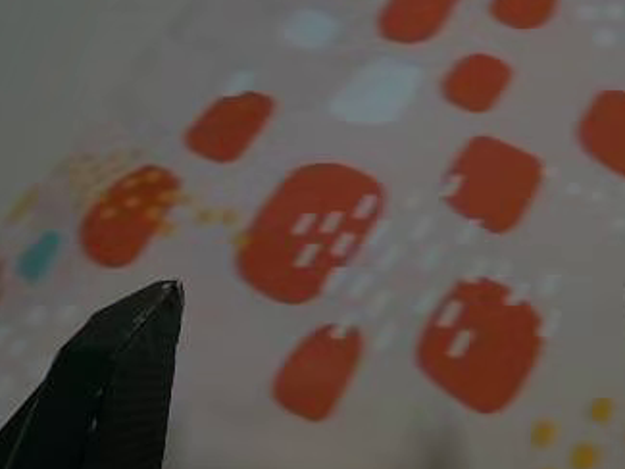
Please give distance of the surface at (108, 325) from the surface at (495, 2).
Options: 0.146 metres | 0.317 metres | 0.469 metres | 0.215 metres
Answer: 0.215 metres
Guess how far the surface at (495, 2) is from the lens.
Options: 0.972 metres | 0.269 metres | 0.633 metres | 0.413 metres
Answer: 0.269 metres
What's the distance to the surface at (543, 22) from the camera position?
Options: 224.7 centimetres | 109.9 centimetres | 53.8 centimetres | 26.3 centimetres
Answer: 26.3 centimetres
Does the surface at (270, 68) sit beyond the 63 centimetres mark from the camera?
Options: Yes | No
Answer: No
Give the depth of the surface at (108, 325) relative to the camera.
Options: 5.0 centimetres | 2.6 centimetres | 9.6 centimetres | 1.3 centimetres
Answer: 9.6 centimetres
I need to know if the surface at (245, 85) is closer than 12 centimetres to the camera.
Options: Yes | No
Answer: No
